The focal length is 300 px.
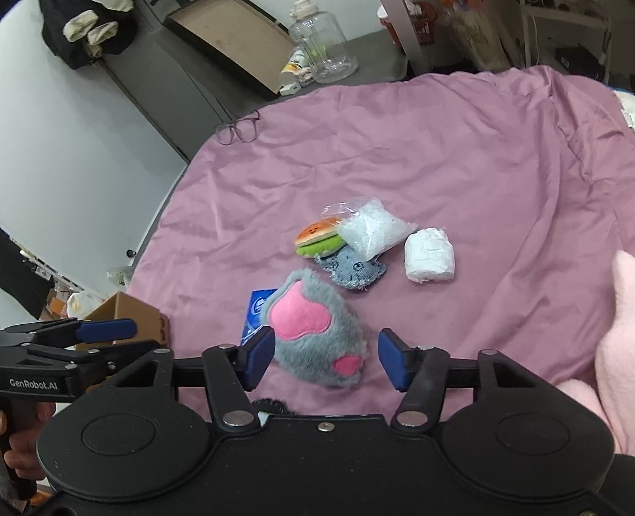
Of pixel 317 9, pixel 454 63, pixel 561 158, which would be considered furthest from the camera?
pixel 454 63

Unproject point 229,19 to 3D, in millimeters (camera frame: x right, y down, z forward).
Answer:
(-304, -761, 661)

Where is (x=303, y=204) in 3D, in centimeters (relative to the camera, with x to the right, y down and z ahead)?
(-3.1, -7.7, 39.2)

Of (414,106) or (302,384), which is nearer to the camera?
(302,384)

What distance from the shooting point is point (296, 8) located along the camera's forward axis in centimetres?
49.0

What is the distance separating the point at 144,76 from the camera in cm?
104.6

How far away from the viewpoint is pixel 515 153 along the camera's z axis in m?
0.286

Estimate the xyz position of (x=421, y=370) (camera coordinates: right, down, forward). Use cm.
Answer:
(2.8, 3.2, 8.0)

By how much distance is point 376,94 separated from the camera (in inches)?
17.53

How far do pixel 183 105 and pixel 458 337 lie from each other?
1540 millimetres

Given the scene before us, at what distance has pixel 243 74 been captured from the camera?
663mm

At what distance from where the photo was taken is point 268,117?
0.546 m

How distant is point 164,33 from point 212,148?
401 millimetres

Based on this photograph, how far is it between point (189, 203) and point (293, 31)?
473 millimetres

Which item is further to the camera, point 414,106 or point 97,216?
point 97,216

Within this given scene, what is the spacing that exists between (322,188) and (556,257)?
0.299 metres

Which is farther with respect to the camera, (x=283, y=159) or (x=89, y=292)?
(x=89, y=292)

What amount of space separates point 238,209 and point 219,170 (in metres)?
0.133

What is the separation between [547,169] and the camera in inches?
9.48

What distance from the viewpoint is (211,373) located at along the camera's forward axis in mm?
76

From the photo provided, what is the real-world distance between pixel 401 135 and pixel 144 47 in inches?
52.09

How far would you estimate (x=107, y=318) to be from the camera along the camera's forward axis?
0.355 meters

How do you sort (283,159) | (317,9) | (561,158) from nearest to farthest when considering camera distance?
(561,158) → (283,159) → (317,9)
